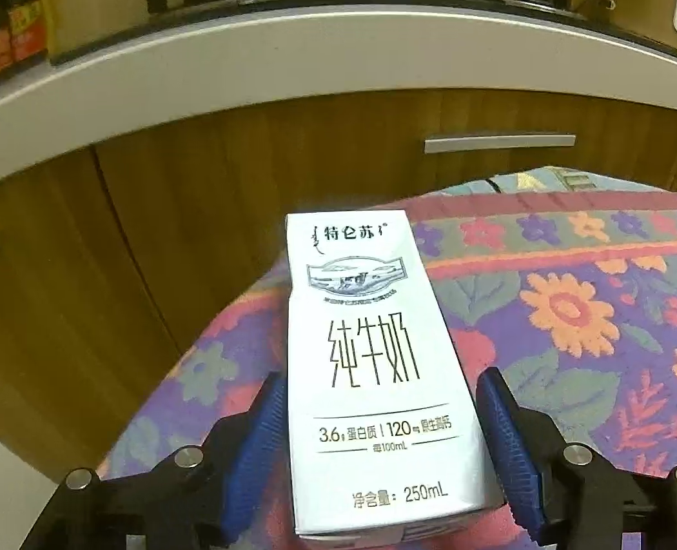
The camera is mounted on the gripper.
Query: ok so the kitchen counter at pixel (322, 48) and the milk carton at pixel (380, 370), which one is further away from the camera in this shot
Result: The kitchen counter.
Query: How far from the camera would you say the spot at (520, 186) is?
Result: 26.3 centimeters.
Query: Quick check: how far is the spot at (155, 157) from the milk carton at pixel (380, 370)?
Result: 21.0 centimeters.
